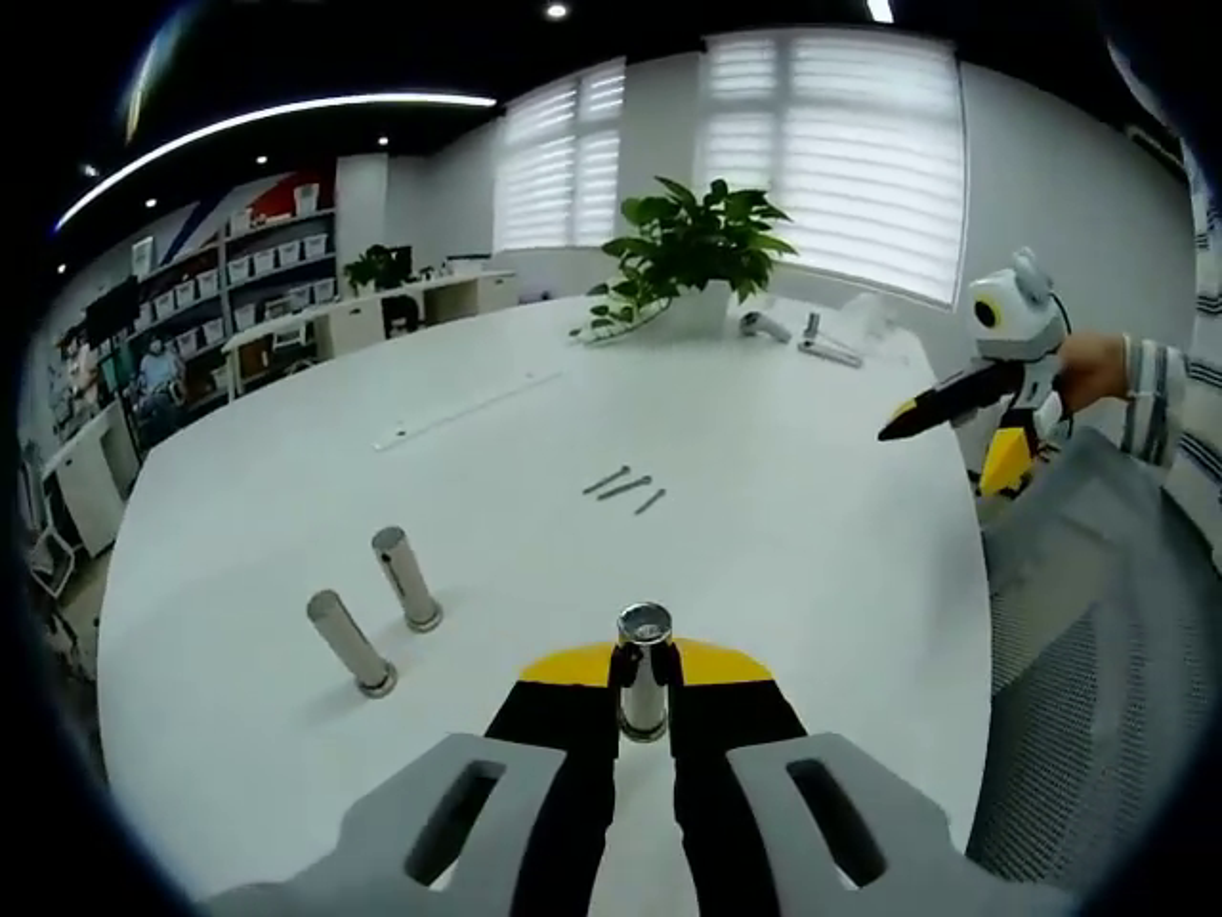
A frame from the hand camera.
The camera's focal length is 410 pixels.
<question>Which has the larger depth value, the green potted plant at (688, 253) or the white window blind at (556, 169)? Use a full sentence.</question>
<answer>Of the pair the green potted plant at (688, 253) and the white window blind at (556, 169), the one farther out is the white window blind.</answer>
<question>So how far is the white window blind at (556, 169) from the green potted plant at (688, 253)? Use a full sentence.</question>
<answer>The real-world distance between the white window blind at (556, 169) and the green potted plant at (688, 253) is approximately 313.2 centimetres.</answer>
